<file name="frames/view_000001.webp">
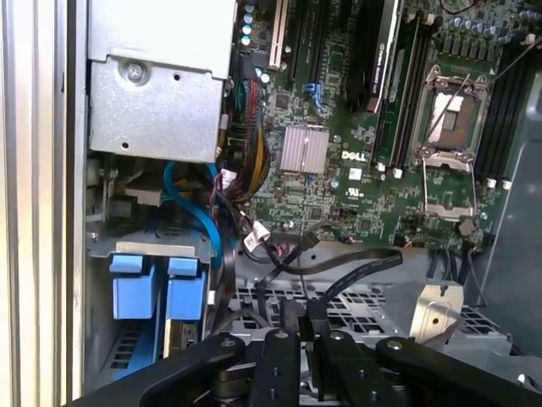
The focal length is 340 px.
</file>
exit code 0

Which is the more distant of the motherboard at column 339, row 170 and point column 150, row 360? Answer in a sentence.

From the camera's viewpoint, the farther of the motherboard at column 339, row 170 and point column 150, row 360 is the motherboard at column 339, row 170.

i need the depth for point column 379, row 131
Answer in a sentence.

The z-distance from the camera to point column 379, row 131 is 0.336 metres.

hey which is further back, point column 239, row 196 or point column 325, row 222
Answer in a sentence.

Of point column 239, row 196 and point column 325, row 222, the one farther from the camera is point column 325, row 222.

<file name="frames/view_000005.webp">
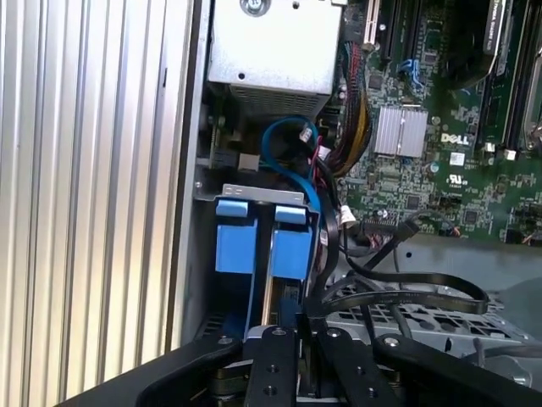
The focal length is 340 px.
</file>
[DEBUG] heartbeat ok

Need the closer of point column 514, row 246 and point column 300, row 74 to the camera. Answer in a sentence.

Of point column 514, row 246 and point column 300, row 74, the shallower in depth is point column 300, row 74.

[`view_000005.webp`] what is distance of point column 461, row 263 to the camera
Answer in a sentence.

The scene depth at point column 461, row 263 is 0.337 metres.

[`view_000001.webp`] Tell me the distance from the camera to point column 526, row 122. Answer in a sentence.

Along the camera's viewing axis, point column 526, row 122 is 0.362 metres out.

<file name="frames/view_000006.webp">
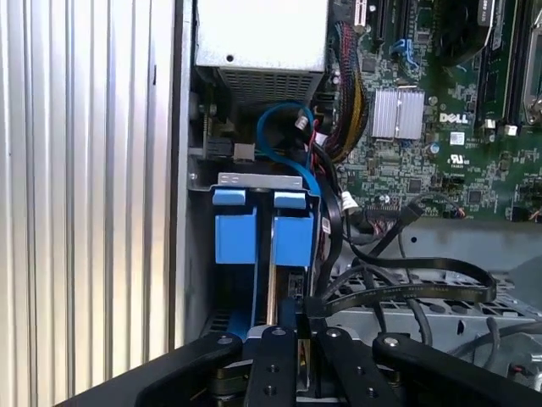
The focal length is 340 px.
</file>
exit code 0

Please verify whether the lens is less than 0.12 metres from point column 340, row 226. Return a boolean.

False

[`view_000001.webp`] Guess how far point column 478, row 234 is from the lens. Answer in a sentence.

Along the camera's viewing axis, point column 478, row 234 is 0.391 metres out.

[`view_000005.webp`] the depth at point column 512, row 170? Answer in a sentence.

Point column 512, row 170 appears at a camera distance of 0.314 metres.

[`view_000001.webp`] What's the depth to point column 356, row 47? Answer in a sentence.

The depth of point column 356, row 47 is 0.293 metres.

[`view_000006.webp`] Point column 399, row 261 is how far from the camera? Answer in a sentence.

Seen from the camera, point column 399, row 261 lies at a depth of 0.313 metres.

